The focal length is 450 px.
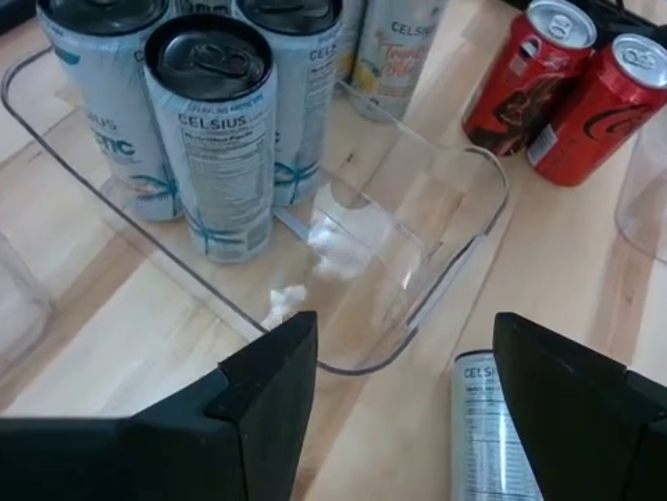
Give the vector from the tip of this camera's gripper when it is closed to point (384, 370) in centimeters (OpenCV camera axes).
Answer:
(1.8, 6.4, 20.3)

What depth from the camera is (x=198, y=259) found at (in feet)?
1.08

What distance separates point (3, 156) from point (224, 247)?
0.19 metres

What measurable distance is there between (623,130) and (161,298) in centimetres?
36.9

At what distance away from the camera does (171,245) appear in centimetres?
33.2

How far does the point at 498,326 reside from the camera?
0.338 ft

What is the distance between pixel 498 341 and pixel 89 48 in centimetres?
20.7

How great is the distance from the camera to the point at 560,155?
1.257 ft

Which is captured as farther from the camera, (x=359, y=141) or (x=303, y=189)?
(x=359, y=141)

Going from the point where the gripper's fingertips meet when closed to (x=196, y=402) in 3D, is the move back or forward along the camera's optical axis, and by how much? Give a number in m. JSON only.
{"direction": "back", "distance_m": 0.044}

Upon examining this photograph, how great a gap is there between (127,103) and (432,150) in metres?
0.26

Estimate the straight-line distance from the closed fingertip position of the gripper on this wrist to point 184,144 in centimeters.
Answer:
15.4

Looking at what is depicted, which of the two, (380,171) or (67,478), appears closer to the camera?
(67,478)

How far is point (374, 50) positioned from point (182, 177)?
7.82 inches

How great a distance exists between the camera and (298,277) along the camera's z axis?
335 mm

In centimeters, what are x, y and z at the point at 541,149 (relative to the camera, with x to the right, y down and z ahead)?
(19.0, -9.2, 39.8)

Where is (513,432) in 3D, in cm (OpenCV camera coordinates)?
(10.3, 10.3, 24.8)

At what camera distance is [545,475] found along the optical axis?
78 millimetres

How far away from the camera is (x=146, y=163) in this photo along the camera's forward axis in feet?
0.90

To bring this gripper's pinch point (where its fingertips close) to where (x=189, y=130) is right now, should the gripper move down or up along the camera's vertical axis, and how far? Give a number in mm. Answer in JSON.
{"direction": "up", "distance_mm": 73}

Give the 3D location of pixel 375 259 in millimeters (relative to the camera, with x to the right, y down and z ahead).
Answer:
(34, 7, 350)

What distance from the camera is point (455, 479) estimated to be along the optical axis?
257 mm

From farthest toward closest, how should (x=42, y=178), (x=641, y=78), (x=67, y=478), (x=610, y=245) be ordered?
(x=610, y=245) → (x=42, y=178) → (x=641, y=78) → (x=67, y=478)

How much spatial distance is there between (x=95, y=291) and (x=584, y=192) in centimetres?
41.8

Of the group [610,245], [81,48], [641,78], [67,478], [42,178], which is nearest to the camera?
[67,478]

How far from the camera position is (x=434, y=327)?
33.1 centimetres

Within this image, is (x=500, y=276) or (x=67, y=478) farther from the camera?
(x=500, y=276)
